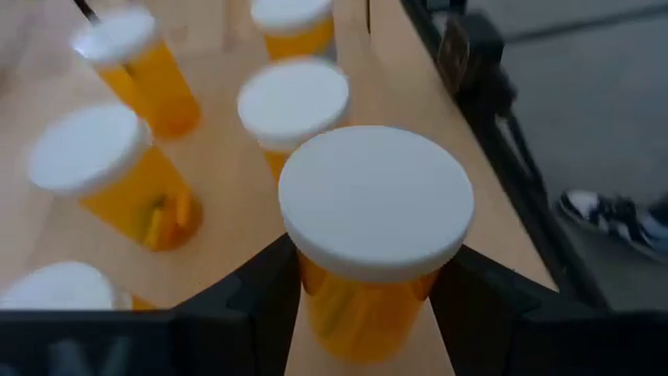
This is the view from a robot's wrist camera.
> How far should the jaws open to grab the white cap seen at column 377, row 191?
4.4 cm
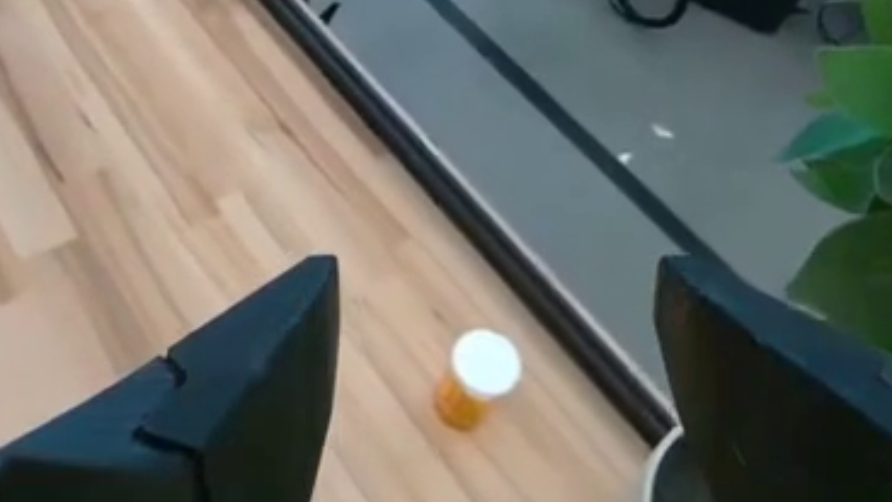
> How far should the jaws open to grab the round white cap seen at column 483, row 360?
4.4 cm
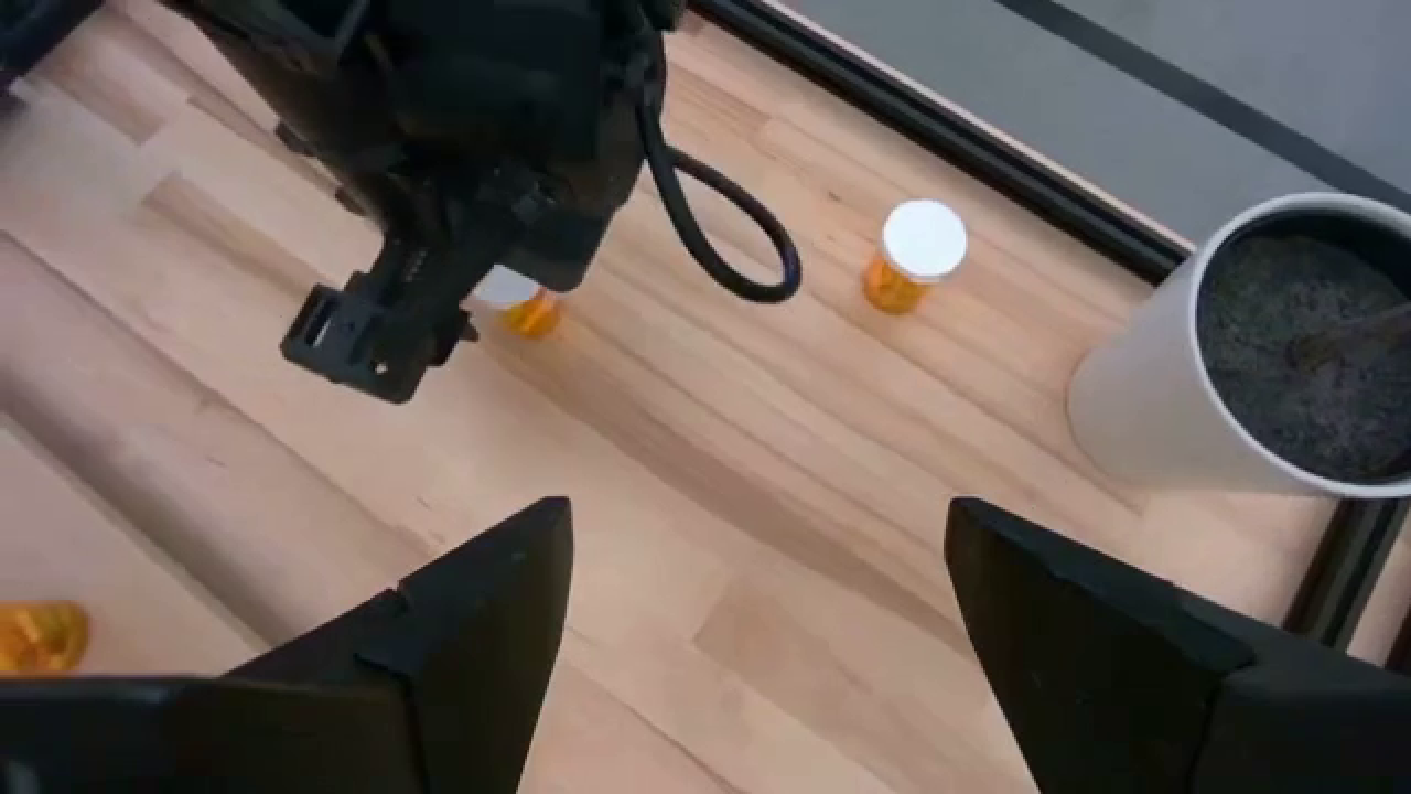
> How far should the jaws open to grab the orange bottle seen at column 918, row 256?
3.9 cm
